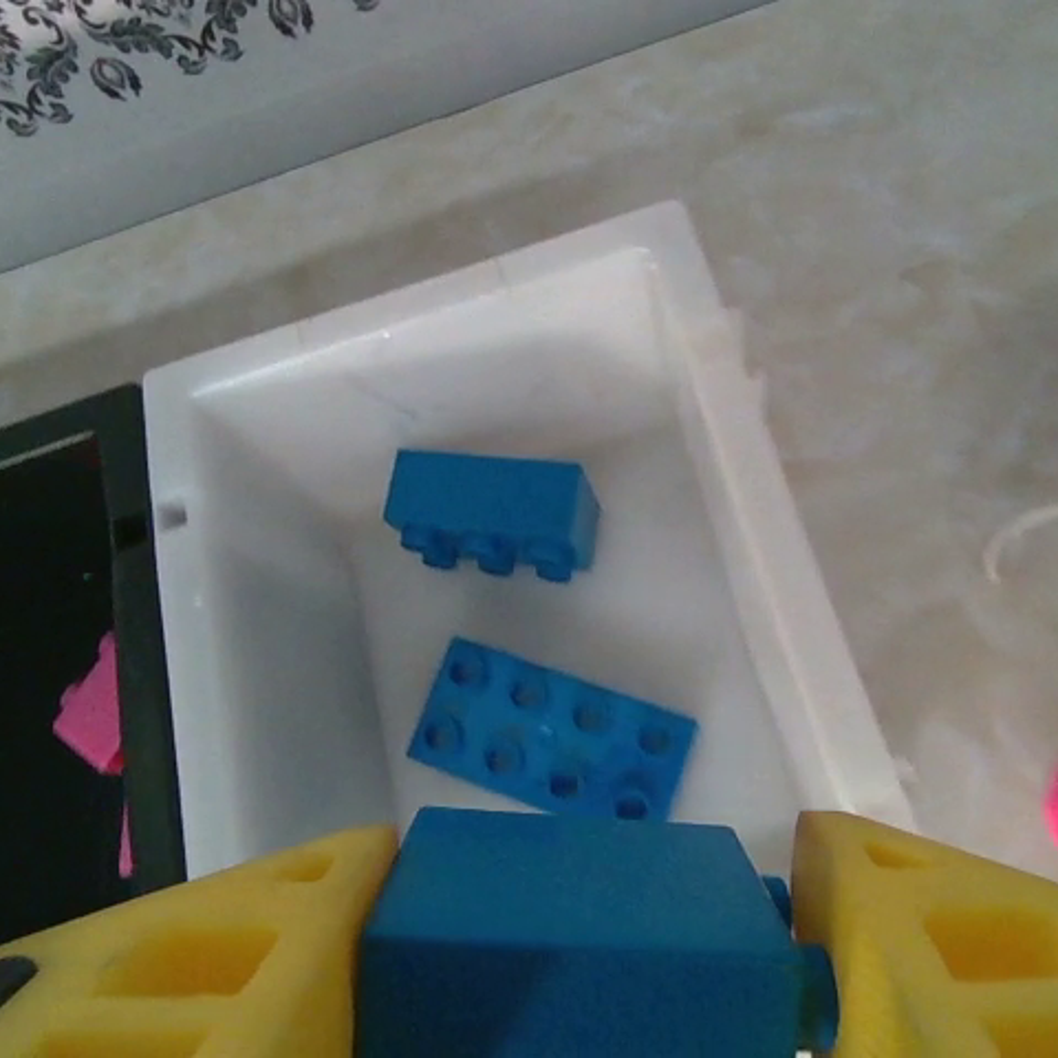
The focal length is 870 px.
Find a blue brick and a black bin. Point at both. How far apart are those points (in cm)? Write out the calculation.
Blue brick: at (541, 737), depth ~ 20.0 cm
Black bin: at (12, 538), depth ~ 21.3 cm
Difference across the image ~ 13.9 cm
Depth difference = 21.3 - 20.0 = 1.3 cm
Distance = sqrt(difference across the image**2 + depth difference**2) = sqrt(13.9**2 + 1.3**2) = 14.0 cm
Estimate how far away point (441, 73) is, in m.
0.29
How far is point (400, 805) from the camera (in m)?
0.22
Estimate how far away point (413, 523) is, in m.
0.21
